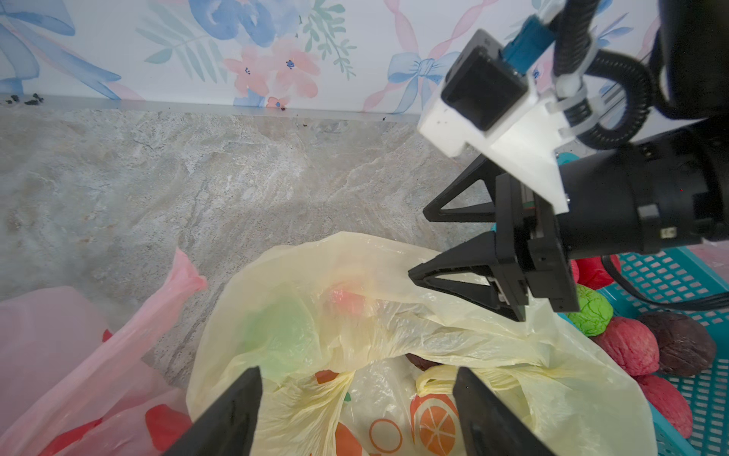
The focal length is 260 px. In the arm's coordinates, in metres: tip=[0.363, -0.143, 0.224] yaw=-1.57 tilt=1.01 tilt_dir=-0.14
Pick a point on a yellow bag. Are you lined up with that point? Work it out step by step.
Yellow bag: pixel (563, 385)
Spot straight below the gripper: (317, 384)
Error right in the picture ≈ 0.213 m
Error up in the picture ≈ -0.001 m
Picture right, in the arm's axes = (cos(yaw), sin(yaw)) = (cos(-1.57), sin(-1.57)) = (0.001, -1.000)
Picture up, in the arm's axes = (-sin(yaw), cos(yaw)) = (1.000, 0.001)
Move = error right · picture right + error up · picture up = 0.213 · (0.001, -1.000) + (-0.001) · (1.000, 0.001) = (-0.001, -0.213) m
New position = tip + move = (0.363, -0.143) + (-0.001, -0.213) = (0.362, -0.356) m
Distance to move = √((-0.001)² + (-0.213)²) = 0.213 m
Lined up (within 0.02 m)? 0.213 ≥ 0.02, so no
